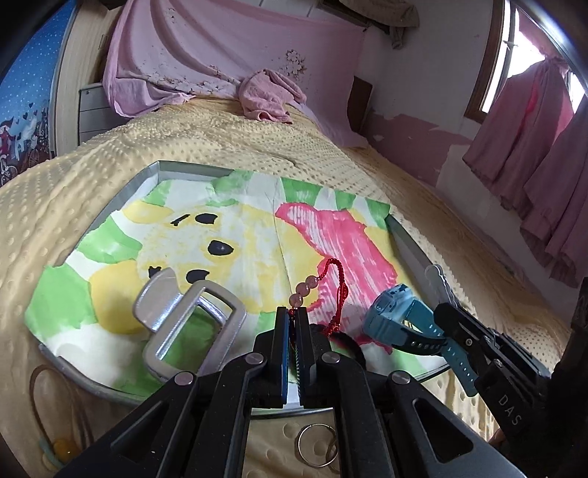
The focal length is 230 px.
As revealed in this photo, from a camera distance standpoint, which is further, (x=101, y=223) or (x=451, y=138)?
(x=451, y=138)

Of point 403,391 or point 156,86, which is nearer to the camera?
point 403,391

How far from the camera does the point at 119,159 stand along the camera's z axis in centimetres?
23.2

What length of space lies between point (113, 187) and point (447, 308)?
1.134 ft

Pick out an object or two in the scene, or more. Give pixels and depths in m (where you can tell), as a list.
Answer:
- red beaded bracelet [333,279]
- painted sheet [235,235]: 0.214 m

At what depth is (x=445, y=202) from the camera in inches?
37.19

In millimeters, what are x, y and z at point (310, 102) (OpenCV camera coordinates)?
(137, -1037, 1271)

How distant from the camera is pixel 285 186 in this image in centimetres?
27.8

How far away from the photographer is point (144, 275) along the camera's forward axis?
14.3 centimetres

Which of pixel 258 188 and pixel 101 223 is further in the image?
pixel 258 188

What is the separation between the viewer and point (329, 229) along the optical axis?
279 mm

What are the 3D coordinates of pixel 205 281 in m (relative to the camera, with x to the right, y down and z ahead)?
(-0.049, 0.015, 0.123)

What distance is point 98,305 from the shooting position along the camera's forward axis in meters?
0.10

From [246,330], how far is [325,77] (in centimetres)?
168.6

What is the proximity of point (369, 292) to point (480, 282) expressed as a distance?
52.9 centimetres

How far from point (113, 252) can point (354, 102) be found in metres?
1.78

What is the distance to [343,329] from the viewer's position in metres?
0.17

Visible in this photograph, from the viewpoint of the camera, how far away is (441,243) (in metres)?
0.57
